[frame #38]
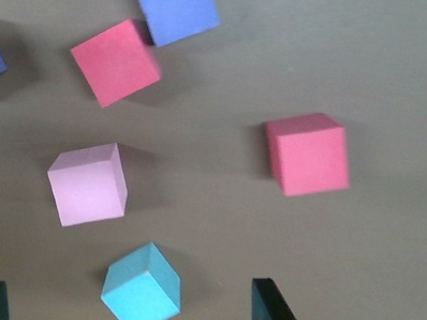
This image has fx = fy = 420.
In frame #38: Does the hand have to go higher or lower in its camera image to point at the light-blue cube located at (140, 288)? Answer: down
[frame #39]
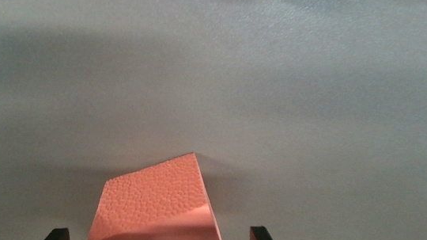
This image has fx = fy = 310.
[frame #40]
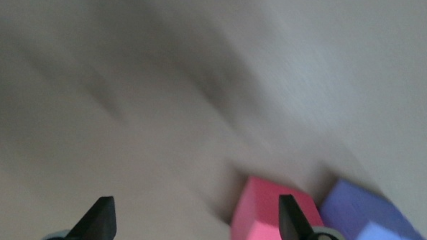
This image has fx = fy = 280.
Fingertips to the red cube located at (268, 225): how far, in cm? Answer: ~6.7 centimetres
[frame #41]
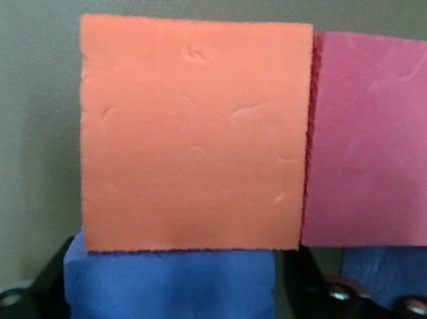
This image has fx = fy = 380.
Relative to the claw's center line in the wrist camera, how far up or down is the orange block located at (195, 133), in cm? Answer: up 6.0 centimetres
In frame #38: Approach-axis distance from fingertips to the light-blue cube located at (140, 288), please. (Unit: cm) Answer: ~25.2 centimetres
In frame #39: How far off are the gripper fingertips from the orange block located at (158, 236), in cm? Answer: ~2.8 centimetres
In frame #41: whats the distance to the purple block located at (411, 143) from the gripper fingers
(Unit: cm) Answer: ~10.3 centimetres
